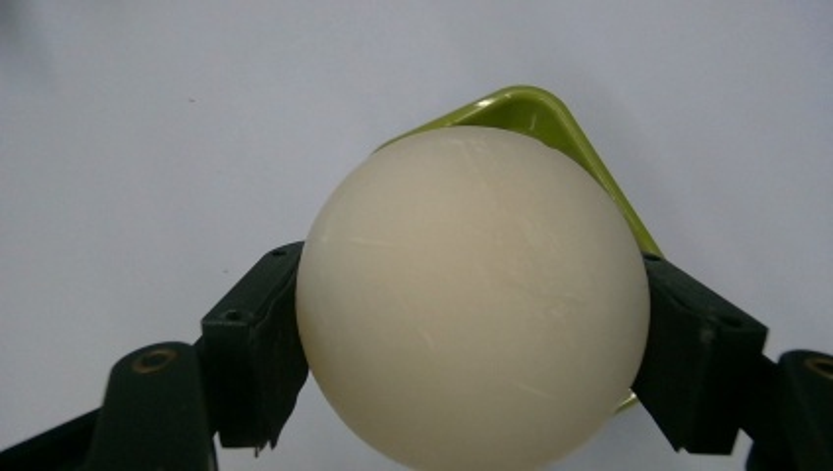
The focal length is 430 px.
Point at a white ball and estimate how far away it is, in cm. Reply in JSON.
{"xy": [472, 285], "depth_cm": 6.7}
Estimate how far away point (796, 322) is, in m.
0.185
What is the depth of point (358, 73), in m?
0.227
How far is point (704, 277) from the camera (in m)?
0.193
